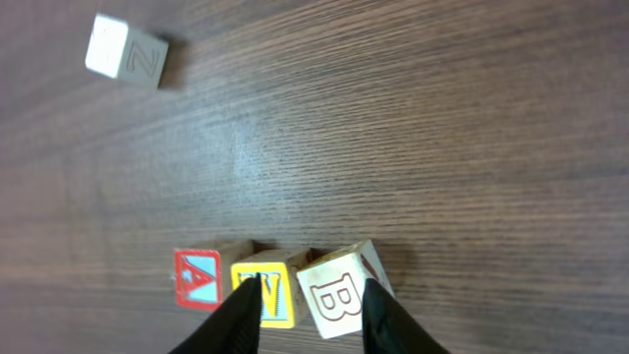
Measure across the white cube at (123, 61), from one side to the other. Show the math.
Actual size ~ 2.9 cm
Edges: (119, 79), (133, 28)
Size in pixels = sqrt((133 - 119)**2 + (79 - 28)**2) = 53 px
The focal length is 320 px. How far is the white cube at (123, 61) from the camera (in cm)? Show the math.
Depth = focal length * actual size / size in pixels = 320 * 2.9 / 53 = 17.5 cm
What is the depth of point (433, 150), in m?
0.14
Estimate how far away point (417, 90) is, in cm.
14.6
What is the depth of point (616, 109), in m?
0.12
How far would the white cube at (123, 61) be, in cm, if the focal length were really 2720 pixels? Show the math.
Depth = focal length * actual size / size in pixels = 2720 * 2.9 / 53 = 148.8 cm
